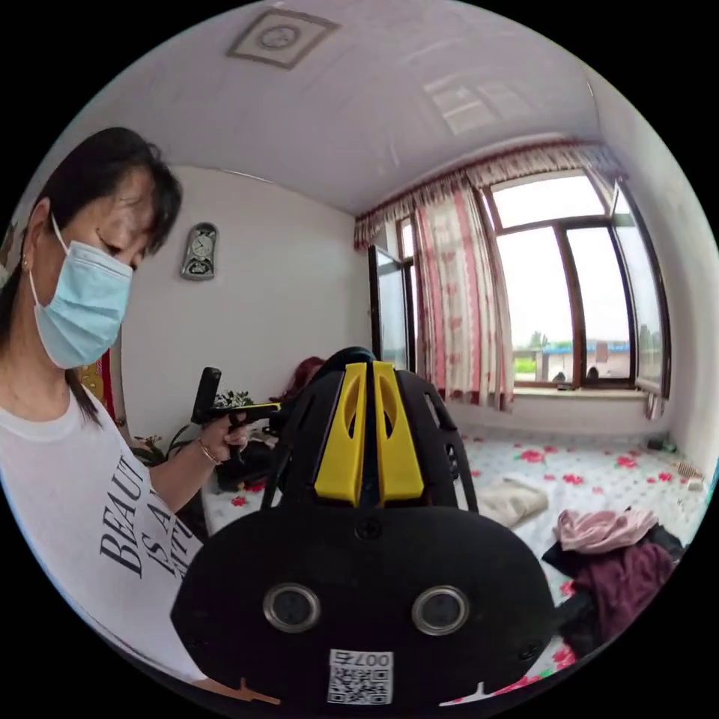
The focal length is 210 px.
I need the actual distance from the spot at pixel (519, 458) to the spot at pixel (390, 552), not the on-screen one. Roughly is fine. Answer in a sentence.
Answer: The spot at pixel (519, 458) and the spot at pixel (390, 552) are 6 feet apart.
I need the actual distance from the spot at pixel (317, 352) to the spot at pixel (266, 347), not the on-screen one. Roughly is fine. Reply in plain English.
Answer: Straight-line distance, the spot at pixel (317, 352) to the spot at pixel (266, 347): 2 feet.
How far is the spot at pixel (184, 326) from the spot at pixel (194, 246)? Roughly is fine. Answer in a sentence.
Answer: The segment joining the spot at pixel (184, 326) and the spot at pixel (194, 246) has a length of 3 feet.
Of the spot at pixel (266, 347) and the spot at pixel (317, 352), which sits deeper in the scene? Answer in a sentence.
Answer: Checking the spot at pixel (266, 347) against the spot at pixel (317, 352), the farther from the camera turns out to be the spot at pixel (317, 352).
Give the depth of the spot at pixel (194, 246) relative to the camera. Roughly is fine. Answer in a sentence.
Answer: Measured from the camera, the spot at pixel (194, 246) is 5 feet away.
